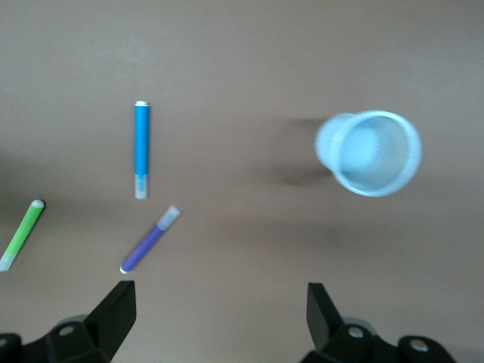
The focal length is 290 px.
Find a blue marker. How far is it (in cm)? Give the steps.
Position in the image: (141, 107)
Edges: (142, 101), (142, 198)
Apparent size = 198 - 101 = 97 px
Actual size ≈ 13.5 cm
Distance = focal length · actual size / apparent size = 290 · 13.5 / 97 = 40.4 cm
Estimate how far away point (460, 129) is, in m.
0.40
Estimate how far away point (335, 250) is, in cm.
43.9
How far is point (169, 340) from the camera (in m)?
0.48
